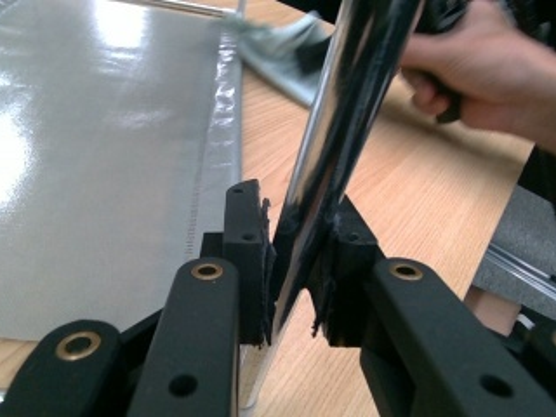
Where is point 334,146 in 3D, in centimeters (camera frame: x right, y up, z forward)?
(1.1, 1.2, 7.3)

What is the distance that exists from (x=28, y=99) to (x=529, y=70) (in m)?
0.361

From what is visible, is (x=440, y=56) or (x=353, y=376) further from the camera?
(x=440, y=56)

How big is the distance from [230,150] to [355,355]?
16.2 cm

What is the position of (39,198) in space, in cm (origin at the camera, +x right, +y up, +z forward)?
(-13.4, 0.5, 20.0)

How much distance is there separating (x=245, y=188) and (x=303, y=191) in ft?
0.104

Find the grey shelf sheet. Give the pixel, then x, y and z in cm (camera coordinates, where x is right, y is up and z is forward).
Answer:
[51, 157], at (-14.3, 3.2, 22.5)

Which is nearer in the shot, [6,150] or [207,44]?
[6,150]

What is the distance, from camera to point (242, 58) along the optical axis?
39.1 cm

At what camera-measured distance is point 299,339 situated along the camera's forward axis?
0.177m

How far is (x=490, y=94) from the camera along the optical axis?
29.8cm

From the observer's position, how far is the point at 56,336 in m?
0.057

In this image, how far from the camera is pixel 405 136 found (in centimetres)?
34.8

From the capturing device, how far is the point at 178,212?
217mm

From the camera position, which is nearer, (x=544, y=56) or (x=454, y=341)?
(x=454, y=341)

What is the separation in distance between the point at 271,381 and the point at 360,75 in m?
0.135

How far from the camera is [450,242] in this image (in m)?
0.255

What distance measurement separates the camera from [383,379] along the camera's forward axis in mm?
73
